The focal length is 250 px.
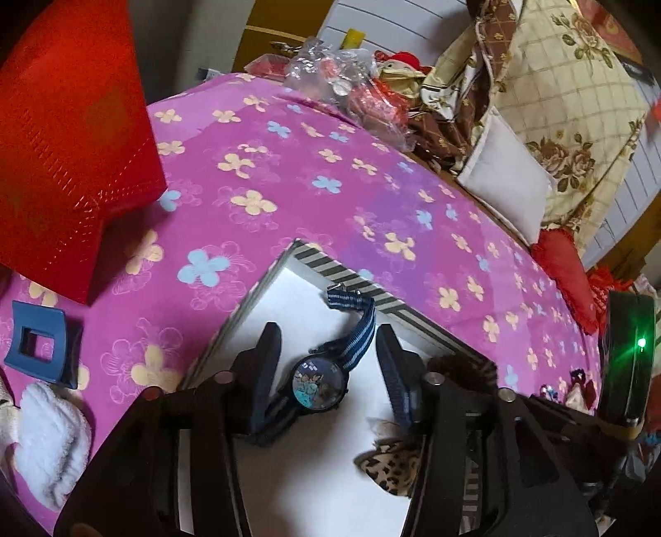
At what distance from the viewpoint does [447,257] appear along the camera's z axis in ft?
1.093

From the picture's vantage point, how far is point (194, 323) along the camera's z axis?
0.159m

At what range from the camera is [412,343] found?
0.709 feet

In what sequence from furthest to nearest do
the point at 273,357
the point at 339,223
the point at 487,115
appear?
1. the point at 487,115
2. the point at 339,223
3. the point at 273,357

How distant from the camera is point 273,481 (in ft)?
0.380

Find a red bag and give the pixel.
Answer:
[70,136]

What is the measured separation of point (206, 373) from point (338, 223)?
0.205 metres

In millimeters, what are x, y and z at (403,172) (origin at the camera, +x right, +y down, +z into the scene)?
(148, -189, 452)

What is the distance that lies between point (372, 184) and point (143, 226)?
1.020ft

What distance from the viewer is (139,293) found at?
0.150 metres

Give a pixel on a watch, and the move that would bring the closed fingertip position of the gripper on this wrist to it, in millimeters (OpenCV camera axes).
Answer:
(318,384), offset (-5, 38, 21)

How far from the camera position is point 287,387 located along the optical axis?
15.0 centimetres

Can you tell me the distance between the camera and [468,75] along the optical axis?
0.522 m

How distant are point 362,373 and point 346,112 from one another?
611mm

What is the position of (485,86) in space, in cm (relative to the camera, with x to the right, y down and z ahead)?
(49.4, -57.4, 52.3)

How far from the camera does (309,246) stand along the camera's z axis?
19.2cm

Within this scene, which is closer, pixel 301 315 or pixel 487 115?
pixel 301 315

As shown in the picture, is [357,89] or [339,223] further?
[357,89]

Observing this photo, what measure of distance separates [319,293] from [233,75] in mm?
506
